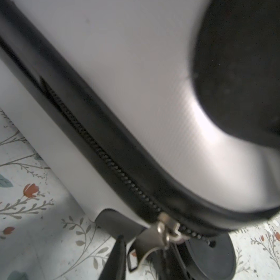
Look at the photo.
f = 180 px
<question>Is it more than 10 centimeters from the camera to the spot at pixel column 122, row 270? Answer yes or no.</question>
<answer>no</answer>
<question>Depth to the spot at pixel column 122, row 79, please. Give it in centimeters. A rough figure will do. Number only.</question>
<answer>6</answer>
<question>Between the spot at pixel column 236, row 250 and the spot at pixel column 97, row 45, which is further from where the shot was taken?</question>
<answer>spot at pixel column 236, row 250</answer>
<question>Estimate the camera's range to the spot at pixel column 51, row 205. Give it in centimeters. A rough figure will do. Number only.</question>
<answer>15</answer>
